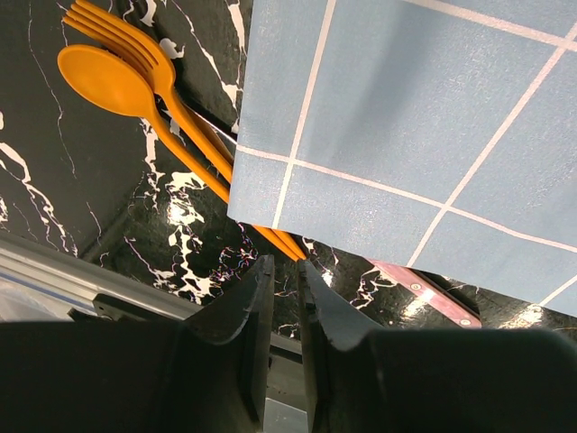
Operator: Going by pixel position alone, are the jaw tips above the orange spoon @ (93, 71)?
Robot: no
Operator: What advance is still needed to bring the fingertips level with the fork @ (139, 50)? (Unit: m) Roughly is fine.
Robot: 0.08
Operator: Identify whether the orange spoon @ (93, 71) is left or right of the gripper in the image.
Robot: left
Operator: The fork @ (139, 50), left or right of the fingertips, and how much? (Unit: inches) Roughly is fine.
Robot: 3 to the left
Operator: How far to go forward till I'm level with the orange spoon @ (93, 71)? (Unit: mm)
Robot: 77
